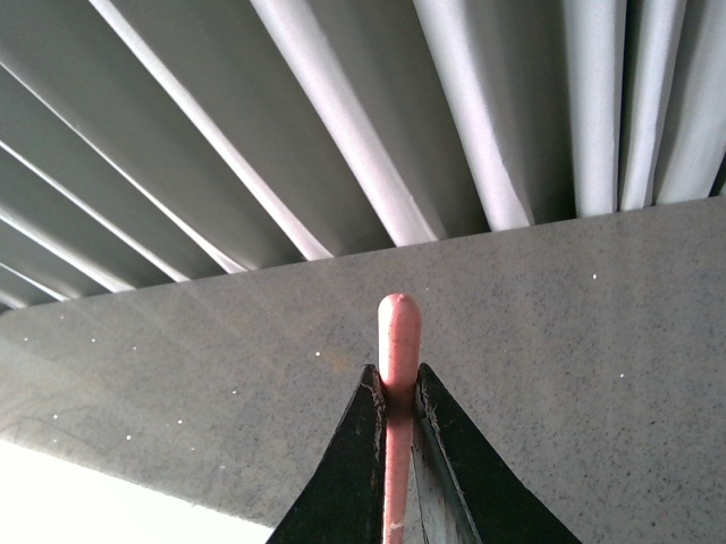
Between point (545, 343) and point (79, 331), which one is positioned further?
point (79, 331)

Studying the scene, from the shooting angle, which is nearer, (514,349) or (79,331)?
(514,349)

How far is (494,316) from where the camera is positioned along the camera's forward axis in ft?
1.57

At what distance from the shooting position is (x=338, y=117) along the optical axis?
17.49 inches

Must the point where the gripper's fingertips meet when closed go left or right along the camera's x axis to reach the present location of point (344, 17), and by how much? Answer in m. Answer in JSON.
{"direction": "left", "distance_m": 0.024}

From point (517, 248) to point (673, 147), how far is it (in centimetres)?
17.5

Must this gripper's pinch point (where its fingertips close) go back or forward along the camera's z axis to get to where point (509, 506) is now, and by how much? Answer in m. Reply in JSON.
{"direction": "back", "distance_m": 0.039}

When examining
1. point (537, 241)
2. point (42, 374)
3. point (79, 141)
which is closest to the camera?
point (537, 241)

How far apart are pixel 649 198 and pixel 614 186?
45mm

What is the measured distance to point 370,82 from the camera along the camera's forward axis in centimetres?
42.4

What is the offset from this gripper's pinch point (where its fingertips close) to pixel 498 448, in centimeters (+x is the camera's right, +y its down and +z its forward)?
(11.2, 12.9, 29.6)

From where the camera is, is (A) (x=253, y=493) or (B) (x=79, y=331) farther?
(B) (x=79, y=331)

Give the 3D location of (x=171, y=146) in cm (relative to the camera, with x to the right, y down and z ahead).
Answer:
(-23.3, -15.9, 54.9)

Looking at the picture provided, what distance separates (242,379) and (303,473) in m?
0.16

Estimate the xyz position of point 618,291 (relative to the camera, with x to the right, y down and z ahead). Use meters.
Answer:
(0.251, 0.015, 0.439)

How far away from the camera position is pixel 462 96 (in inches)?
16.27

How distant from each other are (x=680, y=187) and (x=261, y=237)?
522 mm

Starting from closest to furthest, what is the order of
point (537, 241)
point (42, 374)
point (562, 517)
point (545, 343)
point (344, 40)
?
point (562, 517), point (344, 40), point (545, 343), point (537, 241), point (42, 374)

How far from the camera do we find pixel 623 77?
0.39 m

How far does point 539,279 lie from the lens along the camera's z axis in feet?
1.58

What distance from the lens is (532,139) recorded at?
46.8 centimetres

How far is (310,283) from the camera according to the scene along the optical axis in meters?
0.62

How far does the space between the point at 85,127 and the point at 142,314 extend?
345mm

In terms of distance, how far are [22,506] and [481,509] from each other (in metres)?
0.75

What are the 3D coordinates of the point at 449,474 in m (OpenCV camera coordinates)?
(0.014, 0.032, 0.072)

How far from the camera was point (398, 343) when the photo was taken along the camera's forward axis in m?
0.09

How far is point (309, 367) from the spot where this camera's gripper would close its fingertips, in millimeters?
451
